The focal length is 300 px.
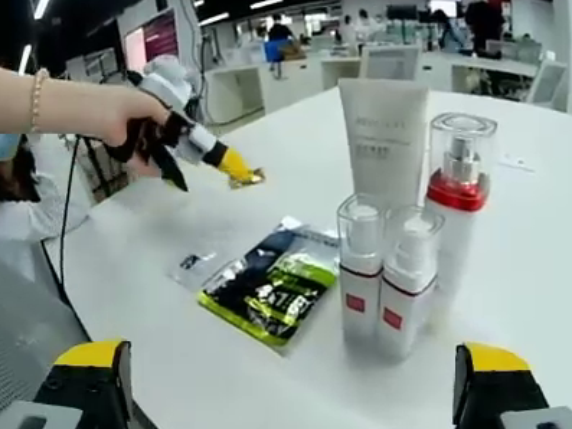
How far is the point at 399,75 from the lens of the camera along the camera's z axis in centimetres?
175.3

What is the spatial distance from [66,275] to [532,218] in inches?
26.02

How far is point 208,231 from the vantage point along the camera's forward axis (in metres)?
0.407

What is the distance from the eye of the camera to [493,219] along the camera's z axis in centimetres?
32.0

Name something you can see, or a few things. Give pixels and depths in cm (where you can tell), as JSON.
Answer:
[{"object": "white tube", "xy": [383, 140], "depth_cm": 17.9}, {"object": "green-black sachet", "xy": [273, 287], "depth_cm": 29.1}, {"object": "gold sachet", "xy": [254, 179]}, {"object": "red collar", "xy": [457, 184], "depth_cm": 15.7}, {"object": "small white sachet", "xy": [190, 265], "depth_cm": 34.7}]

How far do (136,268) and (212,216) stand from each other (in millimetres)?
136

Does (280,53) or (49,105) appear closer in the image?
(49,105)

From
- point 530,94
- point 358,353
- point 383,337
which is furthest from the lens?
point 530,94

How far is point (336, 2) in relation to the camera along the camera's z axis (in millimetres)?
4505

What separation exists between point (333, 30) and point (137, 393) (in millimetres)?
5785

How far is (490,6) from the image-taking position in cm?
273.4

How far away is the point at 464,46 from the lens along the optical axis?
268.7cm

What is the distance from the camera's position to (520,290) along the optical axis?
0.733 ft

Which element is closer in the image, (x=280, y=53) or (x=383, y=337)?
(x=383, y=337)

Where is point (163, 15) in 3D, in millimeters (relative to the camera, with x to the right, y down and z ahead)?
(-323, -524, 627)

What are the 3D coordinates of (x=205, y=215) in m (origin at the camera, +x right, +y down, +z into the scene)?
(-0.120, 0.002, 0.444)

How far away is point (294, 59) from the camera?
2.724 meters

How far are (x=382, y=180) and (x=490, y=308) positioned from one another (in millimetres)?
164
